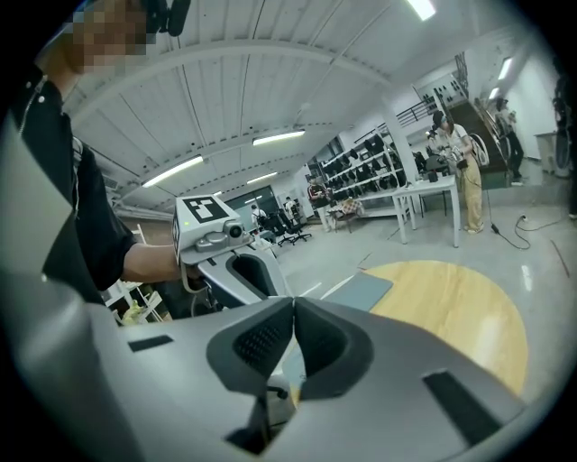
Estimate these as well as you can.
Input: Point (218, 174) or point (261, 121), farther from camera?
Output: point (218, 174)
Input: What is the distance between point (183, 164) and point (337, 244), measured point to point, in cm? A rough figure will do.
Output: 342
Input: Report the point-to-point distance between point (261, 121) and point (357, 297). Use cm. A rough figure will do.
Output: 324
